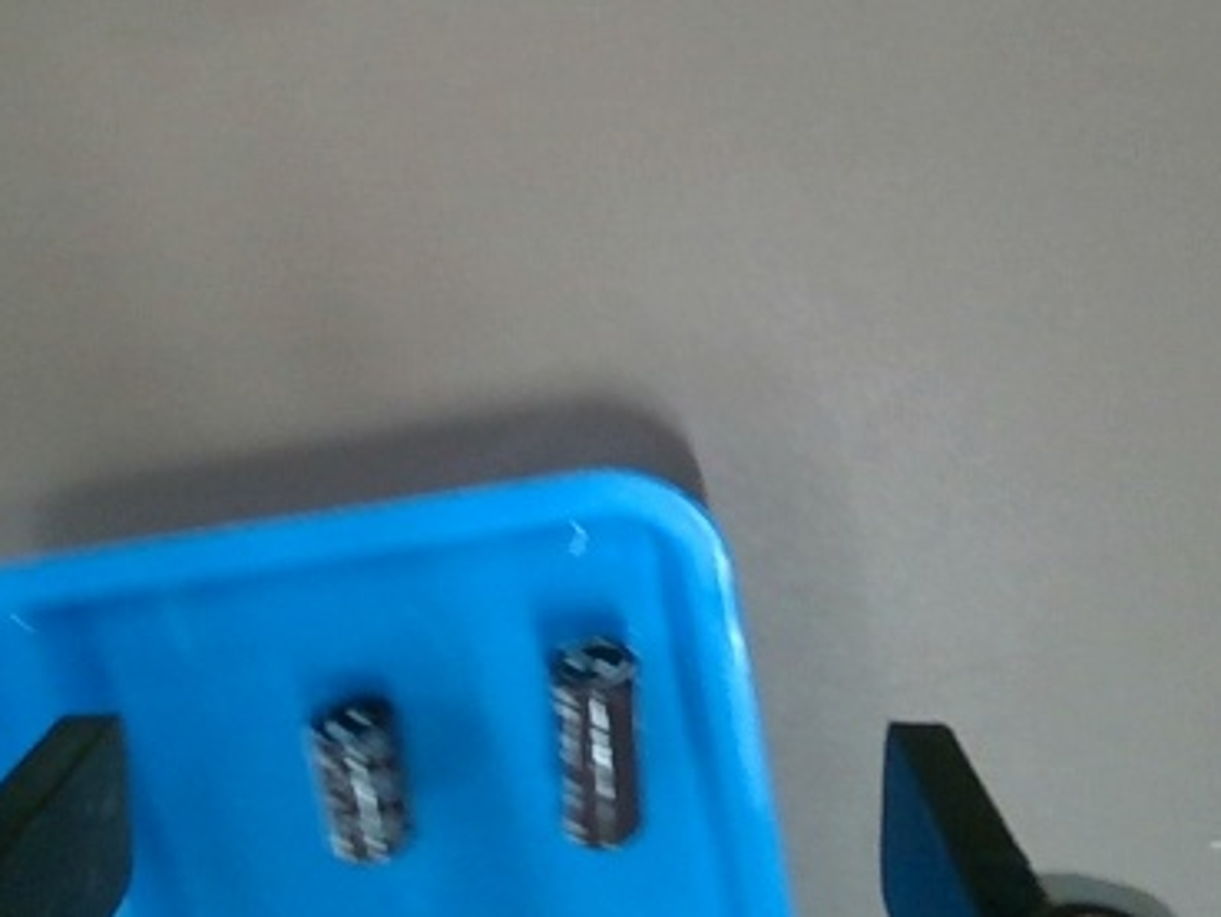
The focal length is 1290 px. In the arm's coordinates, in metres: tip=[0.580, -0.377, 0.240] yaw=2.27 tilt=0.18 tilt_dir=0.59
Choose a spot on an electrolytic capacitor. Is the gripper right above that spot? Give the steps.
Electrolytic capacitor: pixel (593, 673)
Spot straight below the gripper: (567, 305)
Gap right in the image ≈ 0.006 m
Gap up in the image ≈ -0.115 m
Image right, in the arm's axes = (cos(yaw), sin(yaw)) = (cos(2.27), sin(2.27)) = (-0.644, 0.765)
Image up, in the arm's axes = (-sin(yaw), cos(yaw)) = (-0.765, -0.644)
Move = gap right × image right + gap up × image up = 0.006 × (-0.644, 0.765) + (-0.115) × (-0.765, -0.644) = (0.084, 0.079) m
New position = tip + move = (0.580, -0.377) + (0.084, 0.079) = (0.664, -0.298) m
Distance to move = √(0.084² + 0.079²) = 0.115 m
Lined up (within 0.02 m)? 0.115 ≥ 0.02, so no
